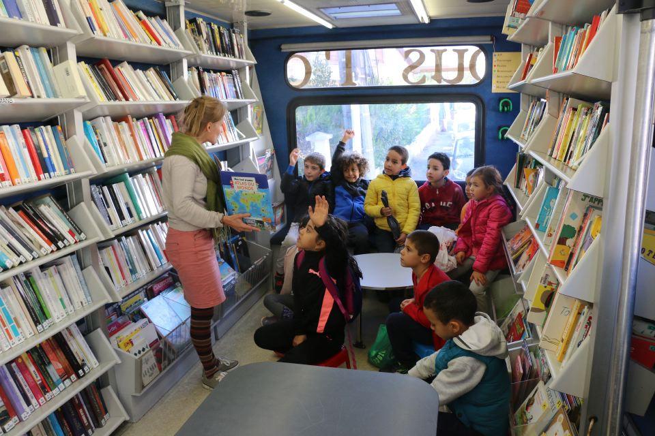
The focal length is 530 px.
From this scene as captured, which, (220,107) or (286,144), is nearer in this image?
(220,107)

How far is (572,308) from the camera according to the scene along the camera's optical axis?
1990 millimetres

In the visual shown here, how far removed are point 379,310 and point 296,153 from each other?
1.64 metres

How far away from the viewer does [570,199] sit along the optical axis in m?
2.06

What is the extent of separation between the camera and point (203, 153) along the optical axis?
289cm

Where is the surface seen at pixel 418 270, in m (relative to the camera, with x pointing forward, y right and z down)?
(3.07, 0.53, 0.30)

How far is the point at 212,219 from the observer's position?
2.85 m

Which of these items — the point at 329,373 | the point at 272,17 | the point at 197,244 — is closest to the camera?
the point at 329,373

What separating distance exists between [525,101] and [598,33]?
2501 millimetres

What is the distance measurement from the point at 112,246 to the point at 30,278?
0.59 metres

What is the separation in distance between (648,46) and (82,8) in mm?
2502

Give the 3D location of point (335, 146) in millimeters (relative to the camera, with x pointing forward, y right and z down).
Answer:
(5699, 85, -777)

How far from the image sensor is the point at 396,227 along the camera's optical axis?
455cm

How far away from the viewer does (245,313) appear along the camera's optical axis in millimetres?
4305

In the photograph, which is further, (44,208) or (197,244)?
(197,244)

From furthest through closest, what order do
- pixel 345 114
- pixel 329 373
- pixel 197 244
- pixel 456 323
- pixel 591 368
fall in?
1. pixel 345 114
2. pixel 197 244
3. pixel 456 323
4. pixel 591 368
5. pixel 329 373

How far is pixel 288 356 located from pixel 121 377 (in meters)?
0.98

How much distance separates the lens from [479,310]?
3.63 metres

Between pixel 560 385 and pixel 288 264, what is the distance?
2.49m

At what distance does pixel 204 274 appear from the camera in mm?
2984

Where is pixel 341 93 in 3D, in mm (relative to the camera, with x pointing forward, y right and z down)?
(5445, 144, -1284)

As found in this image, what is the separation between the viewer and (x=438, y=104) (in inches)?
209

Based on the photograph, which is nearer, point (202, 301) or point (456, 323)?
point (456, 323)
